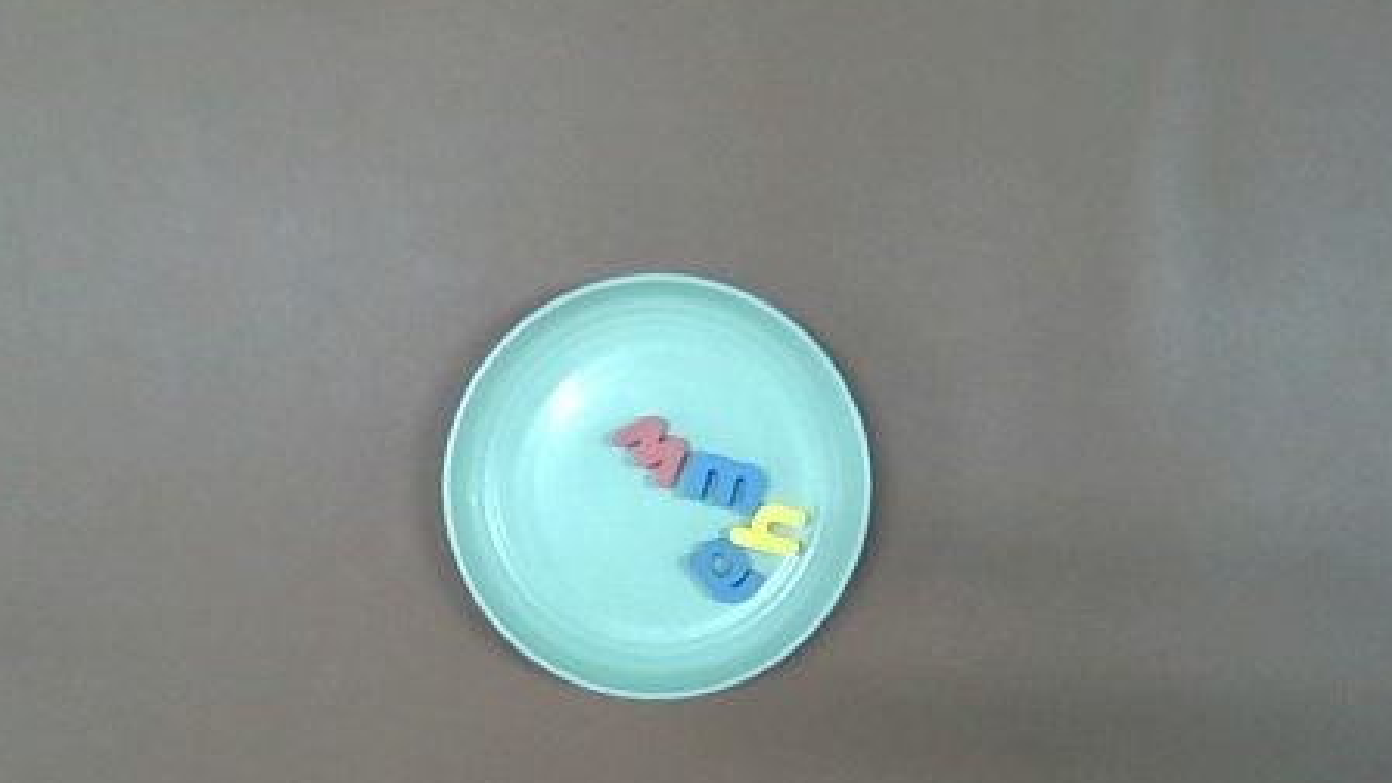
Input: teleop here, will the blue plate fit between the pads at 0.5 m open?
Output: Yep
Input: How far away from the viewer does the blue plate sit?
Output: 0.590 m
